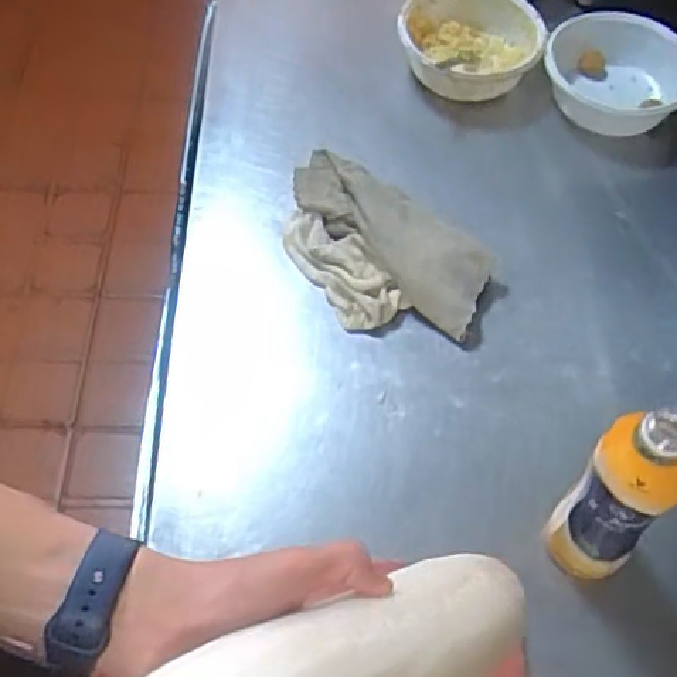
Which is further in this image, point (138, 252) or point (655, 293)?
point (138, 252)

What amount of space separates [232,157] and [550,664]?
59.2 centimetres

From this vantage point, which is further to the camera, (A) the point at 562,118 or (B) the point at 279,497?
(A) the point at 562,118

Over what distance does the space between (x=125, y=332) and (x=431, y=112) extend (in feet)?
3.230

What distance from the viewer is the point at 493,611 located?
45.0 cm

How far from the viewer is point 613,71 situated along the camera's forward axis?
0.986 meters

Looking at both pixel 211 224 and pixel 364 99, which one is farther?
pixel 364 99

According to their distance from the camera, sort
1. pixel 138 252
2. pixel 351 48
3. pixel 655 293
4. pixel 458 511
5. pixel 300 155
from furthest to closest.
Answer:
pixel 138 252
pixel 351 48
pixel 300 155
pixel 655 293
pixel 458 511

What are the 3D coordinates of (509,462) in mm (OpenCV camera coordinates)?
(147, 106, 697)

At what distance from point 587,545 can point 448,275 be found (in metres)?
0.283

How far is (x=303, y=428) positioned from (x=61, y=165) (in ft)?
5.358

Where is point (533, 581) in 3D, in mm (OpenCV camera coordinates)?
(155, 192, 644)

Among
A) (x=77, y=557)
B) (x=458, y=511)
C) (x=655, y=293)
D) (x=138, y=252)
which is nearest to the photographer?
(x=77, y=557)

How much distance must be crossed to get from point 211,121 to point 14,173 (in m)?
1.444

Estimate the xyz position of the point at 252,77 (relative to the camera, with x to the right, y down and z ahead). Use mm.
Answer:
(-105, -320, 995)

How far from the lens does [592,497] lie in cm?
56.3

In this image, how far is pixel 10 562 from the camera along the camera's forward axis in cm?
36.9

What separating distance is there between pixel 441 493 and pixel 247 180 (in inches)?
16.02

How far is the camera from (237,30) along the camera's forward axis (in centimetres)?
109.9

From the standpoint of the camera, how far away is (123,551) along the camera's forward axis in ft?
1.277

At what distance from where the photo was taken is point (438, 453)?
0.703m

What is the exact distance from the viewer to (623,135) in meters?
0.919

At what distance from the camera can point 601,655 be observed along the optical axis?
0.625 m
